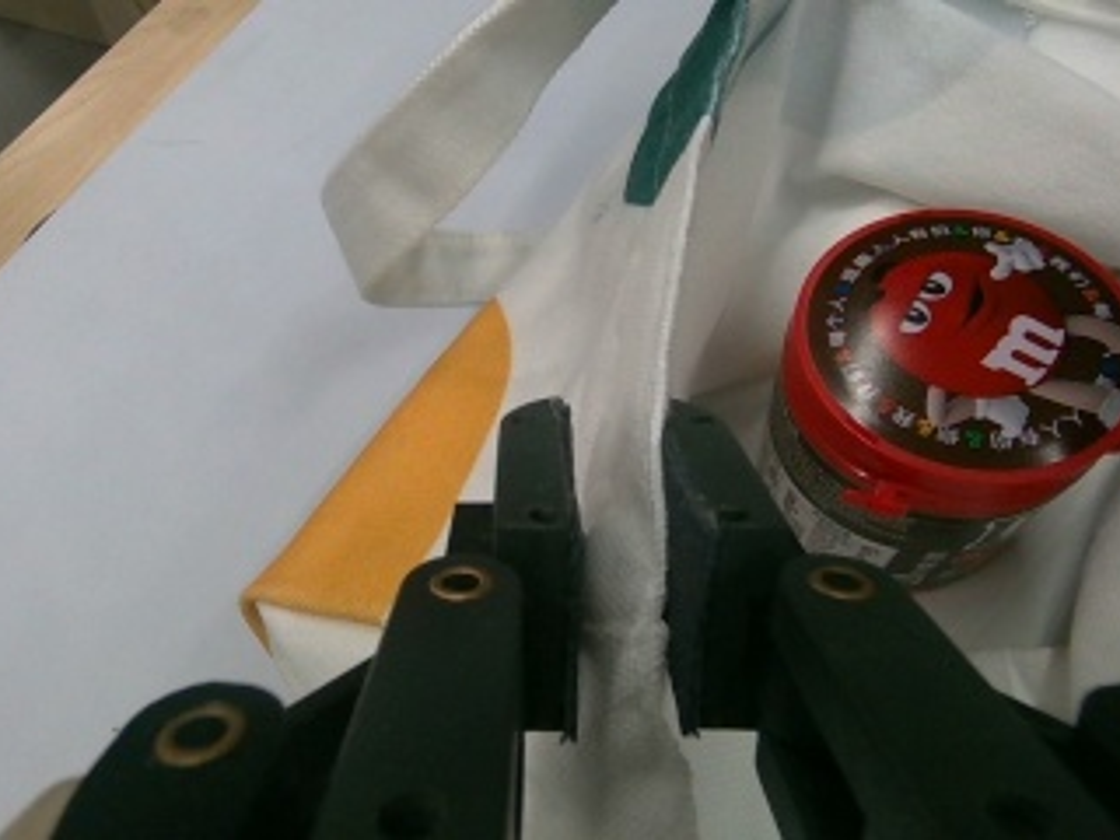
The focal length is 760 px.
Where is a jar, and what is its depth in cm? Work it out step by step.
Pixel: (964, 383)
Edges: (833, 251), (1034, 507)
Span in the image = √((1034 - 833)² + (507 - 251)²) = 325 px
Actual span ≈ 6.3 cm
Depth = focal length · actual span / span in the image = 760 · 6.3 / 325 = 14.7 cm
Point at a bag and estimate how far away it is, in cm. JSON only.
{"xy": [852, 113], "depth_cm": 21.2}
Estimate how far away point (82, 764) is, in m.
0.208
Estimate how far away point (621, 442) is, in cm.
9.3
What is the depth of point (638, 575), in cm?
8.6
